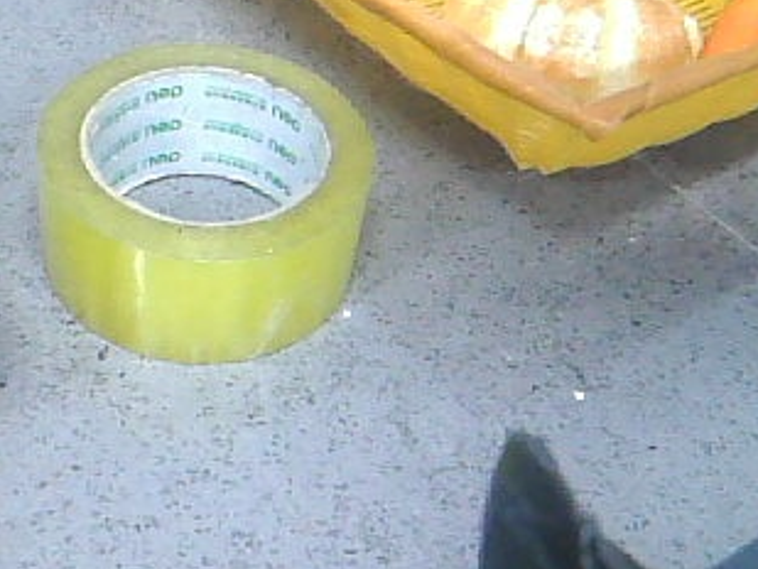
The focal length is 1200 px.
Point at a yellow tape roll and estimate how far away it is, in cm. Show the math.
Pixel: (175, 290)
Edges: (42, 203), (364, 203)
Size in the image = 364 - 42 = 322 px
Actual size ~ 10.1 cm
Depth = focal length * actual size / size in the image = 1200 * 10.1 / 322 = 37.6 cm
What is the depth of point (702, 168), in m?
0.47
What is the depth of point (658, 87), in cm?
38.4
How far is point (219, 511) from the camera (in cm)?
35.3
